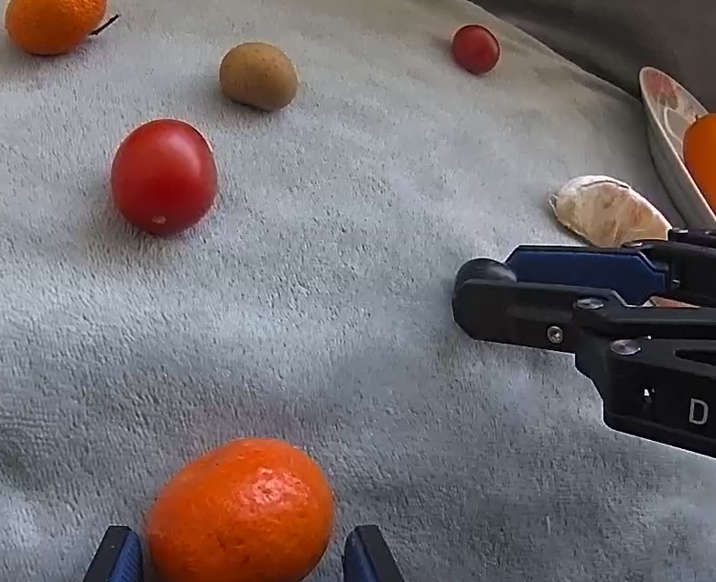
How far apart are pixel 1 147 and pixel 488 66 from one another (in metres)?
0.226

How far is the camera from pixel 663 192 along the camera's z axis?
0.323 m

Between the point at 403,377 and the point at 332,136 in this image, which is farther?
the point at 332,136

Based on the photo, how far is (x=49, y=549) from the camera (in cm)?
10.1

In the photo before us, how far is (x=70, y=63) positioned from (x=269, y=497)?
16.3cm

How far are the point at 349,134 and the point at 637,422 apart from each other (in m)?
0.146

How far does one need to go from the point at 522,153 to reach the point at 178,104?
157mm

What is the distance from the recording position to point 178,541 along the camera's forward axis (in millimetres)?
94

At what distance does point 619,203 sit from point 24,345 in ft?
0.811

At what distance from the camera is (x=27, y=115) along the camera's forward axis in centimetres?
15.3

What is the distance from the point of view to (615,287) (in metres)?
0.174

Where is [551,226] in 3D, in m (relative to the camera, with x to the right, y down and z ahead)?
(0.086, -0.030, 0.239)

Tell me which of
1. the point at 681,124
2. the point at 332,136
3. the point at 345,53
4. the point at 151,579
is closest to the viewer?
the point at 151,579

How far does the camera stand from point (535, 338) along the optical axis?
15.5 cm

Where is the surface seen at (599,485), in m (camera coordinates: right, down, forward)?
(0.090, 0.064, 0.182)

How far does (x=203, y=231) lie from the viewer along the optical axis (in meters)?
0.160

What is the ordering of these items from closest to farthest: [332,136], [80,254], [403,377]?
1. [80,254]
2. [403,377]
3. [332,136]

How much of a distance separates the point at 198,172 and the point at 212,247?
0.024 meters

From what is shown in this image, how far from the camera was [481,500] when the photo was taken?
0.511 ft

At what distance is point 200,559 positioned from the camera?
0.091 meters

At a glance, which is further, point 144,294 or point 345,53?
point 345,53

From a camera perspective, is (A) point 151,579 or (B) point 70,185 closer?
(A) point 151,579

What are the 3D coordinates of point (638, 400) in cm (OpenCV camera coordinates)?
(5.8, 1.9, 10.3)
